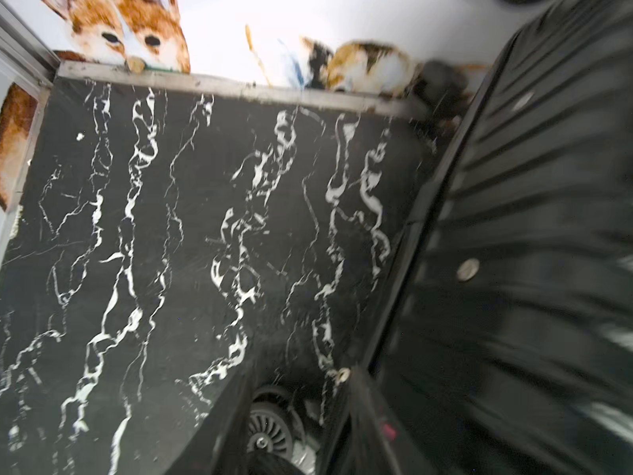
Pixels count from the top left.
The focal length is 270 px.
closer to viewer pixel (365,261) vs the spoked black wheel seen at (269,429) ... The spoked black wheel seen at (269,429)
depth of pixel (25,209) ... 259 mm
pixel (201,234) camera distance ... 273 mm
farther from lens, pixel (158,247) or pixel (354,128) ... Pixel (354,128)
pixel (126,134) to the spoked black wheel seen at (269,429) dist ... 316 mm
